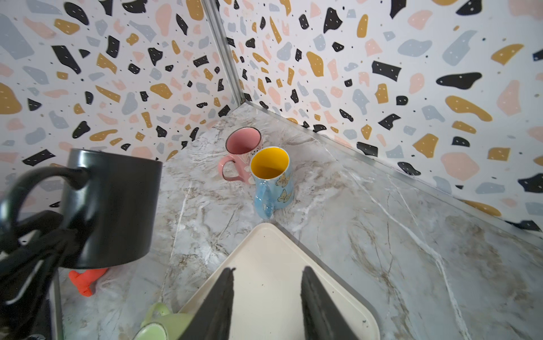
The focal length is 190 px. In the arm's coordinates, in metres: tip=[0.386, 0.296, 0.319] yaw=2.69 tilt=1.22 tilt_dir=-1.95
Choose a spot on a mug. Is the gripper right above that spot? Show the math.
Mug: at (270, 162)
Spot straight below the gripper: (299, 332)
Error right in the image ≈ -0.027 m
Error up in the image ≈ 0.279 m
Image right, in the arm's axes = (cos(yaw), sin(yaw)) = (cos(2.69), sin(2.69)) = (-0.900, 0.436)
Image up, in the arm's axes = (-sin(yaw), cos(yaw)) = (-0.436, -0.900)
Move = error right × image right + error up × image up = -0.027 × (-0.900, 0.436) + 0.279 × (-0.436, -0.900) = (-0.097, -0.263) m
New position = tip + move = (0.386, 0.296) + (-0.097, -0.263) = (0.289, 0.033) m
Length of the move = √((-0.097)² + (-0.263)²) = 0.280 m
Lined up (within 0.02 m)? 0.280 ≥ 0.02, so no
